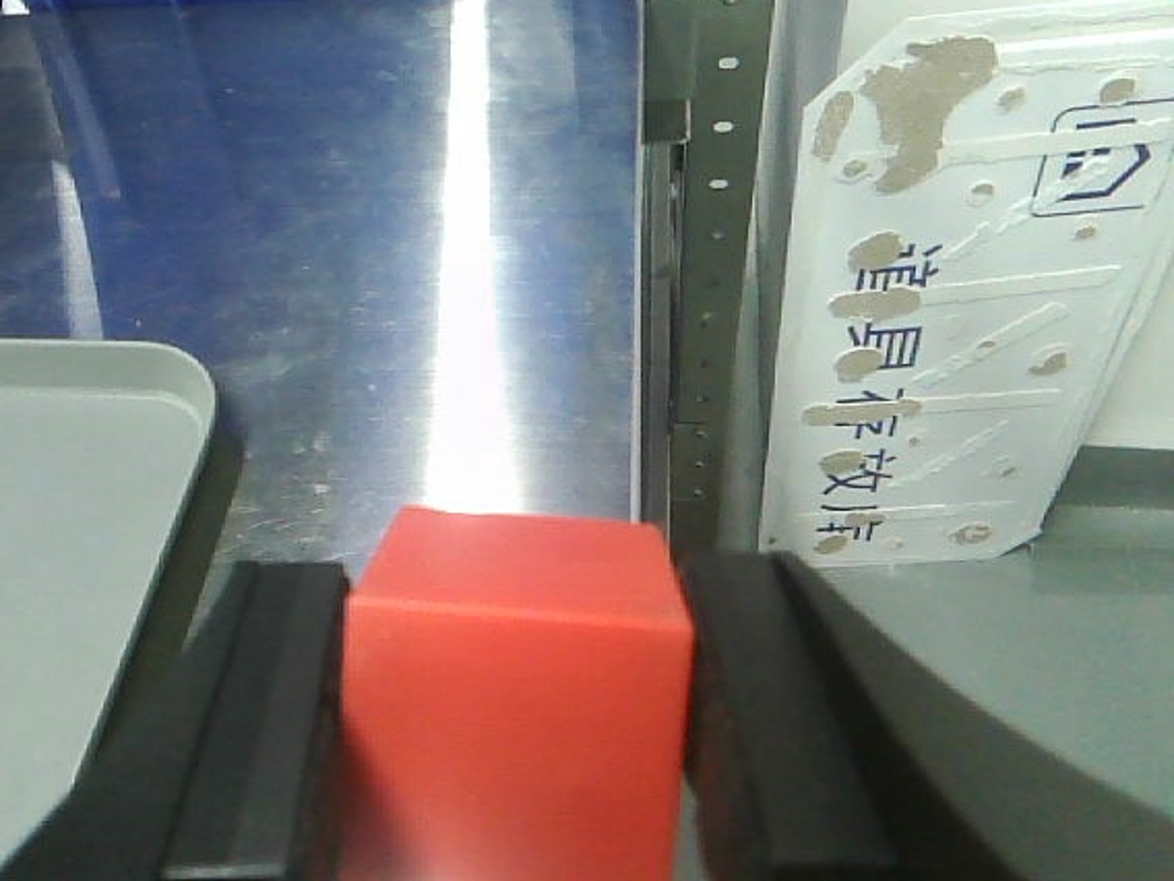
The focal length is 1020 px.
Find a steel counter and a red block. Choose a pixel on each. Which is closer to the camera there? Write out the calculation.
Steel counter: at (371, 199), depth ~ 40.7 cm
Red block: at (517, 683), depth ~ 9.7 cm
Comparison: 9.7 < 40.7
Closer to the camera: red block
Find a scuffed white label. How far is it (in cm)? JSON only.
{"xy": [968, 302], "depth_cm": 87.7}
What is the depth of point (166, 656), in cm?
28.3
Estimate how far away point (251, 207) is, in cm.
40.9
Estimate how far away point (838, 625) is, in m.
0.096
